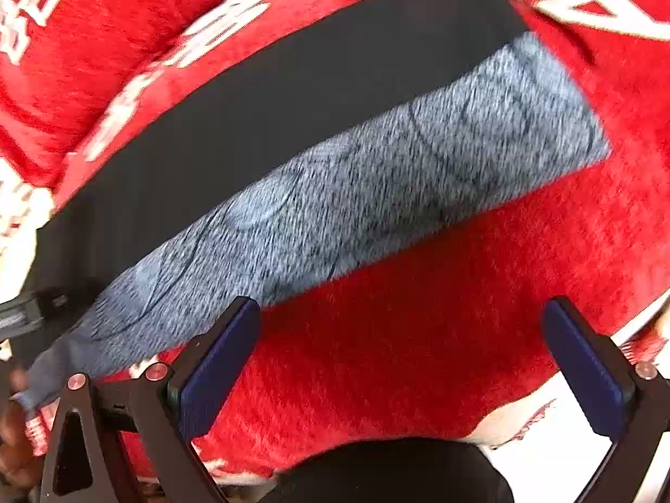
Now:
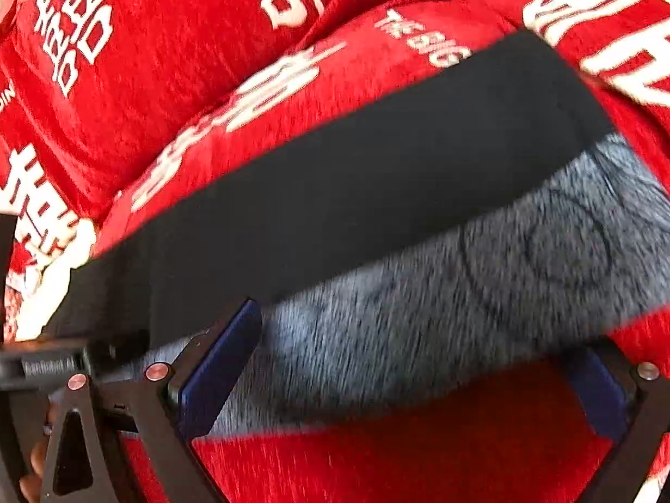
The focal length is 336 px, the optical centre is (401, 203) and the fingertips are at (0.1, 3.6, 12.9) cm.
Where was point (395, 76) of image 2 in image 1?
[342, 1]
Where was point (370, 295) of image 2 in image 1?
[341, 156]
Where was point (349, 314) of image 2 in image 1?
[324, 174]
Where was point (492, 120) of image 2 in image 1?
[428, 22]
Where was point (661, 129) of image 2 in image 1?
[581, 42]
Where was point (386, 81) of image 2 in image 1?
[333, 6]
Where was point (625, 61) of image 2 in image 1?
out of view
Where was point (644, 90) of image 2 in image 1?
[567, 11]
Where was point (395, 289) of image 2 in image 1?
[361, 148]
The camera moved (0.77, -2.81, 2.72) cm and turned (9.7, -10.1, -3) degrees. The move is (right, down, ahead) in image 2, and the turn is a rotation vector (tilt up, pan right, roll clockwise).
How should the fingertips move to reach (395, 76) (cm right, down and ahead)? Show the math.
Match in image 1: (342, 1)
Lens distortion: too large to triangulate
Depth by eye ≈ 24.9 cm
Right of the camera ≈ -0.4 cm
Down from the camera ≈ -9.9 cm
Offset = (right, down, depth) − fingertips = (-0.4, -9.9, 24.9) − (0.1, 3.6, 12.9) = (-0.5, -13.5, 12.0) cm
Between the fingers? no
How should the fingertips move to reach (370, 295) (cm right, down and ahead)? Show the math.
Match in image 1: (341, 156)
Lens distortion: small
With the camera's turn undone = (341, 156) rotated by (-9.7, 10.1, 3) degrees = (402, 212)
Disparity in y = 212 − 295 = -83 px
Pixels from centre = 212 − 203 = 9 px
Depth = (focal length × move down − pixels from centre × move ahead) ÷ disparity = (336 × (-2.81) − 9 × 2.72) ÷ (-83) = (-944.16 − 24.48) ÷ (-83) = -968.64 ÷ (-83) = 11.7 cm
Right of the camera = (x − centre x) × depth ÷ focal length = (370 − 401) × 11.7 ÷ 336 = -1.1 cm
Down from the camera = (y − centre y) × depth ÷ focal length = (295 − 203) × 11.7 ÷ 336 = 3.2 cm
Offset = (right, down, depth) − fingertips = (-1.1, 3.2, 11.7) − (0.1, 3.6, 12.9) = (-1.2, -0.4, -1.2) cm
Between the fingers? yes
